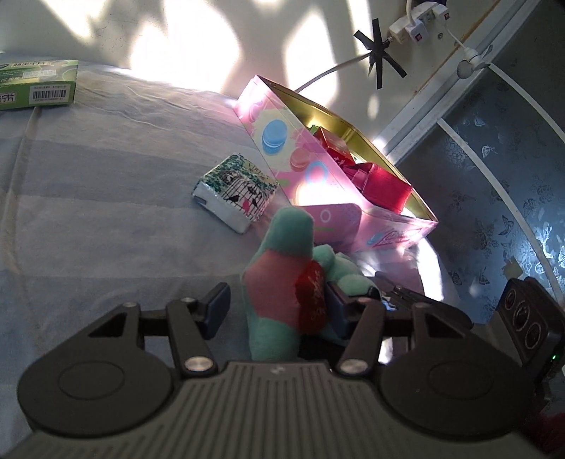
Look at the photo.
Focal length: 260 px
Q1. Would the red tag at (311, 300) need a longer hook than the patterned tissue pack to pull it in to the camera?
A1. no

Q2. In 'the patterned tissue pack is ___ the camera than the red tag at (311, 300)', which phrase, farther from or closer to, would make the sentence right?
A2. farther from

